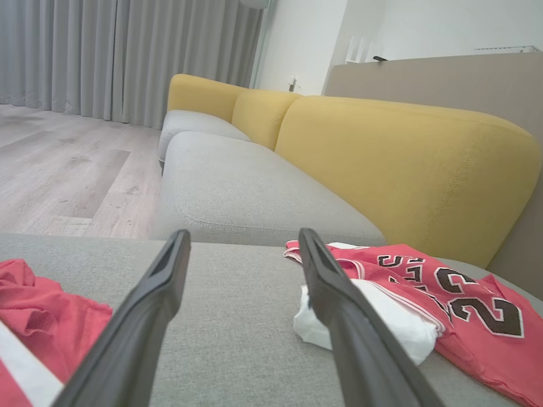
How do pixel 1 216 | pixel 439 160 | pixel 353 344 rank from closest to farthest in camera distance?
pixel 353 344, pixel 439 160, pixel 1 216

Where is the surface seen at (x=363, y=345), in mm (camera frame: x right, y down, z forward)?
(22, 33, 65)

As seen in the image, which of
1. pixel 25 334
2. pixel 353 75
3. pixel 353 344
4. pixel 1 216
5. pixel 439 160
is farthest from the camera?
pixel 353 75

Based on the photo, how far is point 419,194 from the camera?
28.89 inches

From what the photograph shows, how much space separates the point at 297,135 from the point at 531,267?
1001mm

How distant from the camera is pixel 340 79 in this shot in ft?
5.62

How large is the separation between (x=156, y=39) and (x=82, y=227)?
2.83 metres

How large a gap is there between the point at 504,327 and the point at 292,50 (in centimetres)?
245.9

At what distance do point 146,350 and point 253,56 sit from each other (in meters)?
3.81

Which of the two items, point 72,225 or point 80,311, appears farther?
point 72,225

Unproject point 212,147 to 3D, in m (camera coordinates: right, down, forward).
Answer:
(-0.231, -0.218, 1.075)

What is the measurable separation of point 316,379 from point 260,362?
4.6 cm

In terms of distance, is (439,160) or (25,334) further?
(439,160)

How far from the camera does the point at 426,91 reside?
114.9 centimetres

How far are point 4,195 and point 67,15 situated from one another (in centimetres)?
265.0

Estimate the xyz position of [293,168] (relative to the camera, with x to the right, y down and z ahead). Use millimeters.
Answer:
(87, -137, 1120)

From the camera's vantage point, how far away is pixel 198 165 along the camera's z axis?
83.2cm

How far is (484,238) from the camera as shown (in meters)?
0.75

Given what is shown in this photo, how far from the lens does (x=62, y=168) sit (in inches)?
56.49

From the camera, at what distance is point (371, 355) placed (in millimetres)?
62

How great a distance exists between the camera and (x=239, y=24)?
126.96 inches

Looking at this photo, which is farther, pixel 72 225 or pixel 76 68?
pixel 76 68

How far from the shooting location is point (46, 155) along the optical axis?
61.63 inches
